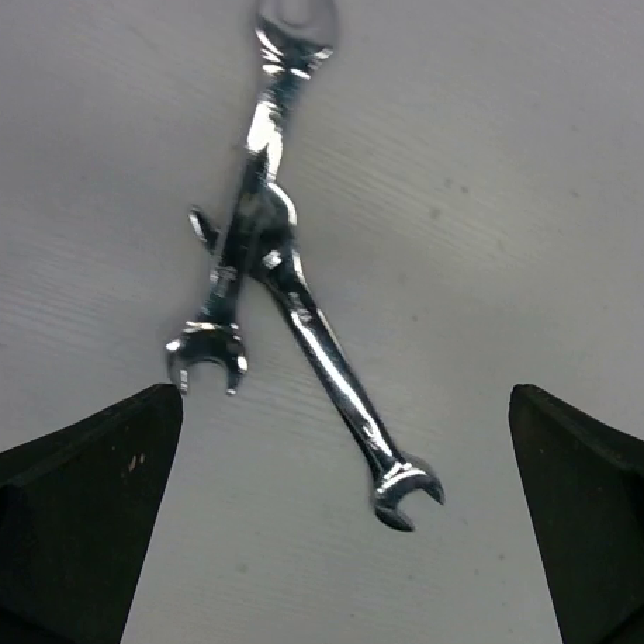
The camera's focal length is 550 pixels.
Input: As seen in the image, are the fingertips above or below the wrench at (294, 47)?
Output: Below.
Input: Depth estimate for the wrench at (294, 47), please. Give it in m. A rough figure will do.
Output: 0.20 meters.
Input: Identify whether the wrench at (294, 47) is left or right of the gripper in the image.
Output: Left.
